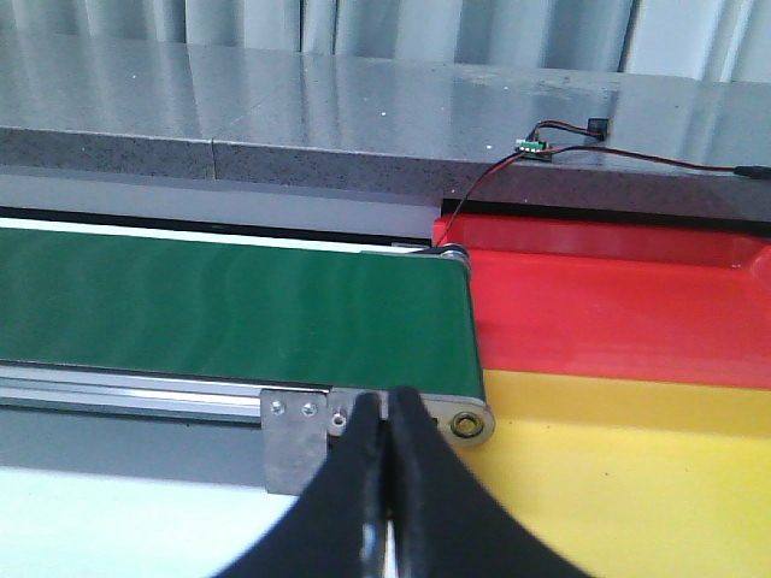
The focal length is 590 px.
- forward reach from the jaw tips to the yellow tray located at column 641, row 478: 0.18 m.
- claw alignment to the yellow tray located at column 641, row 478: Right: 0.14 m, down: 0.15 m.
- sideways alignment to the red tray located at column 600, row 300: Right: 0.18 m.
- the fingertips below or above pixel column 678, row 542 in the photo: Above.
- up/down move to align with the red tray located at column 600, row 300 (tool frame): Down: 0.13 m.
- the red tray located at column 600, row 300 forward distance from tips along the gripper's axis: 0.38 m.
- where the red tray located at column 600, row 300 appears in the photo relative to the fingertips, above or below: Above.
